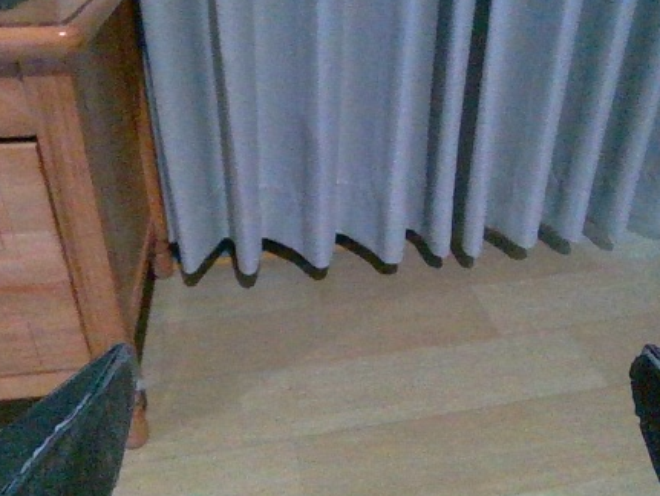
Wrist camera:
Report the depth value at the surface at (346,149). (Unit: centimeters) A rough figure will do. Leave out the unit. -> 90
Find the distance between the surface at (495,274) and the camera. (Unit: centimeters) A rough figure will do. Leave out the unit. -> 105
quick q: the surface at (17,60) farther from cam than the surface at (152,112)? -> no
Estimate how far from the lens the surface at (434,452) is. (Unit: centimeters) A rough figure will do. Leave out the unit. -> 76
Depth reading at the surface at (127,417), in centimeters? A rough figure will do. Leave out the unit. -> 9
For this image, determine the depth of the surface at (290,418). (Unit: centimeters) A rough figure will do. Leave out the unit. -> 80
